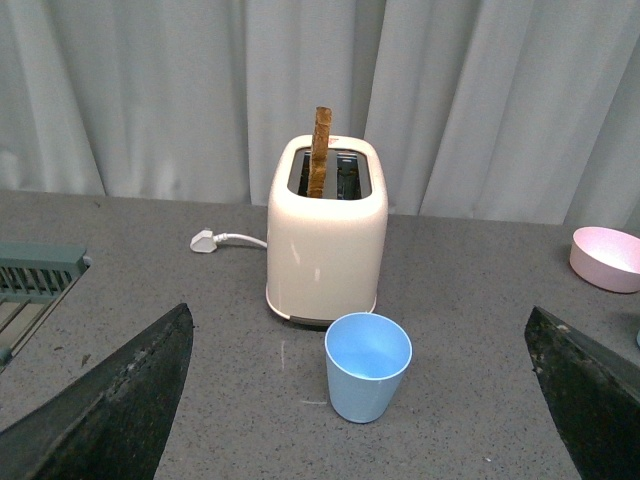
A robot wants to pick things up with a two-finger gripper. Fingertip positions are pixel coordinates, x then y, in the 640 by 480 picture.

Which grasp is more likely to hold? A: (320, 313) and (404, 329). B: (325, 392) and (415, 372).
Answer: B

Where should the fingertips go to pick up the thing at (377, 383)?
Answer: [[317, 354], [412, 374]]

